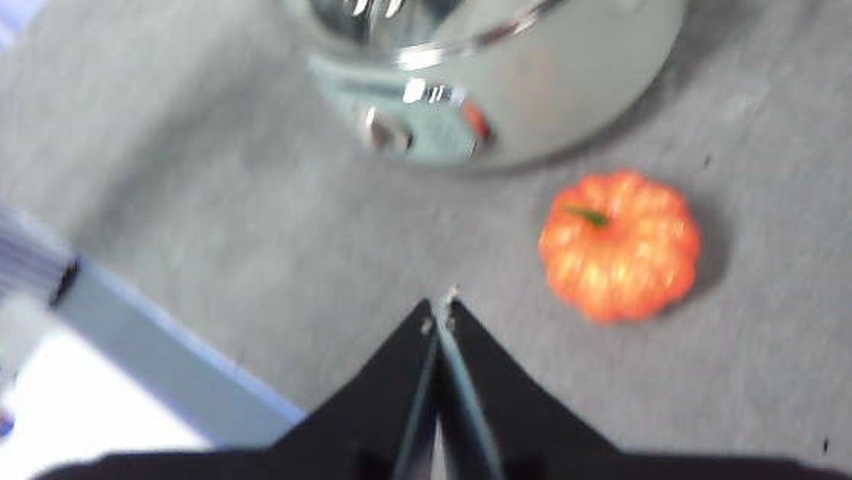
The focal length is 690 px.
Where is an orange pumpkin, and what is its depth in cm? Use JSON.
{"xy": [619, 240], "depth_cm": 35.5}
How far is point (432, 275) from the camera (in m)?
0.45
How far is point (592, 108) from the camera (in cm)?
40.1
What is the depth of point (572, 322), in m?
0.40
